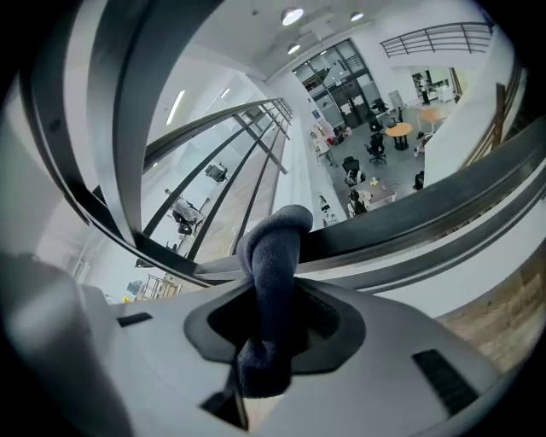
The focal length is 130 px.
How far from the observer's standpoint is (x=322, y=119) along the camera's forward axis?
6355mm

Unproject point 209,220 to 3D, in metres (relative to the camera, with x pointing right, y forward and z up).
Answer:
(-0.315, 0.608, -0.028)

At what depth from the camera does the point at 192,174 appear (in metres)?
0.59

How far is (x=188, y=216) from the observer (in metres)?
3.66

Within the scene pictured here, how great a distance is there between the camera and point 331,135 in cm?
686.5

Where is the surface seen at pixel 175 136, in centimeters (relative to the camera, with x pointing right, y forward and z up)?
(-52.1, 53.3, 42.3)

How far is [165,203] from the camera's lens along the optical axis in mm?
452

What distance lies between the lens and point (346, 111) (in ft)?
19.43

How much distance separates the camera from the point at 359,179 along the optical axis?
12.103ft

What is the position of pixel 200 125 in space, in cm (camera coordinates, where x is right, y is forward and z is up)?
(-48.2, 70.1, 60.4)

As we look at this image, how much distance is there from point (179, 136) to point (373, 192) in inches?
161.16

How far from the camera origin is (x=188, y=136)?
61.8 centimetres

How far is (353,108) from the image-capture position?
5692 mm
